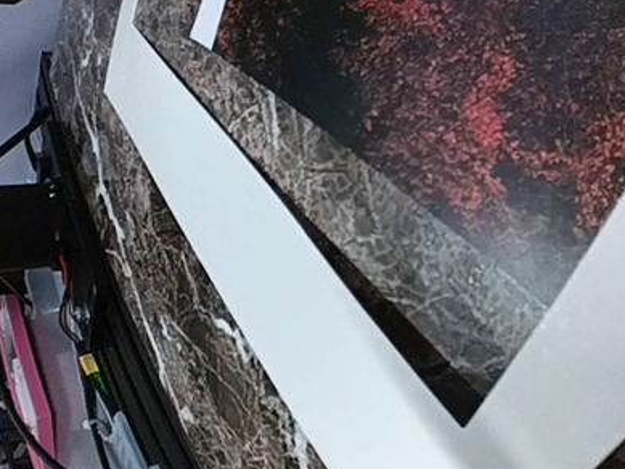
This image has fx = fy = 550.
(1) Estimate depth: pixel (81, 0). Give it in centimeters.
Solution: 36.1 centimeters.
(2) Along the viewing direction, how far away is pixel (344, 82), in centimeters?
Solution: 13.0 centimeters.
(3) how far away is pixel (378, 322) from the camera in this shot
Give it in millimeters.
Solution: 133 millimeters.
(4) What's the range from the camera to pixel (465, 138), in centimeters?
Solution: 10.3 centimeters.
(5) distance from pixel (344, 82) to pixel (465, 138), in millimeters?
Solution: 39 millimeters.
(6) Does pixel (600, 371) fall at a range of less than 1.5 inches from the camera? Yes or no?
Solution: No.
